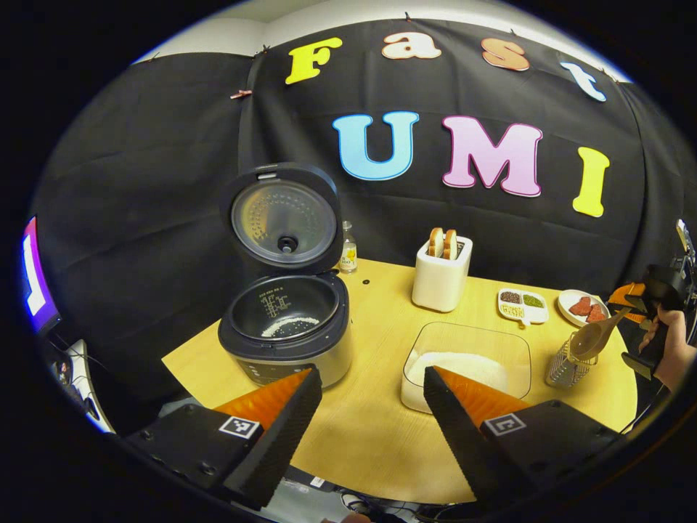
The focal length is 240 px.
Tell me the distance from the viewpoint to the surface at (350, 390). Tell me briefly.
Seen from the camera, the surface at (350, 390) lies at a depth of 35.9cm.
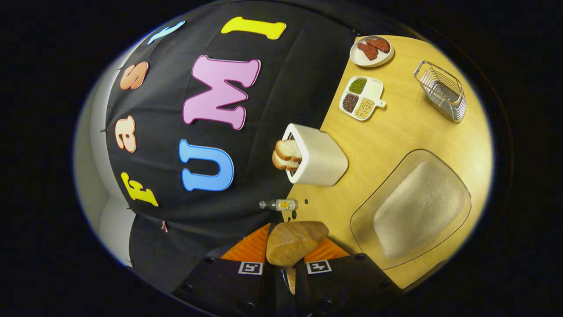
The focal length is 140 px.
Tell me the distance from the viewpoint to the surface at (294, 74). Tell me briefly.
Seen from the camera, the surface at (294, 74) lies at a depth of 49.9cm.
